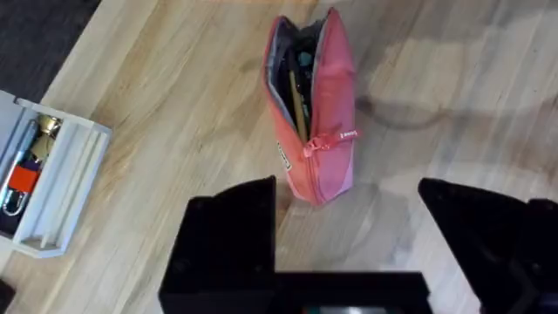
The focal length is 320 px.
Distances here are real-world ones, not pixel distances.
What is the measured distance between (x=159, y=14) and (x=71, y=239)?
35.0 cm

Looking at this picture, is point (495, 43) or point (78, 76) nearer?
point (495, 43)

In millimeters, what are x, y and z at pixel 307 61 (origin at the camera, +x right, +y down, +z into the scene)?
(40, -129, 413)

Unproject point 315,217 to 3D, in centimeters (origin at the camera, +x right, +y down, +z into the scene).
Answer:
(5.0, 7.4, 40.8)

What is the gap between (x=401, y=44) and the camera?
17.20 inches

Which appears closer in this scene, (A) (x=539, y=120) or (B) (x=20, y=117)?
(A) (x=539, y=120)

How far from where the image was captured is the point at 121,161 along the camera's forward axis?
17.67 inches

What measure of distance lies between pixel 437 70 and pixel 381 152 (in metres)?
0.14

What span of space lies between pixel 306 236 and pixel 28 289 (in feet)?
1.26

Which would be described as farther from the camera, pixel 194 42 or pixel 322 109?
pixel 194 42

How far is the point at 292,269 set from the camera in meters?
0.40

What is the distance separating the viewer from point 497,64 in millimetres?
419

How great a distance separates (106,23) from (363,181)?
0.45 meters

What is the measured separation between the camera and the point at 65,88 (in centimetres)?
47.8

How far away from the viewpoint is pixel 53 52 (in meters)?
1.51

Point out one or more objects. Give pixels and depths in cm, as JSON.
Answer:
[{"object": "bag", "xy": [324, 122], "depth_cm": 34.4}, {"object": "white tray", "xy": [44, 192], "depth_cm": 41.7}, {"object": "yellow-tan pen", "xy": [299, 104], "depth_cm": 39.5}]

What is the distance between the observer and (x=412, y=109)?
42.0cm

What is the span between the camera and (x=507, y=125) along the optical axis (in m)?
0.40
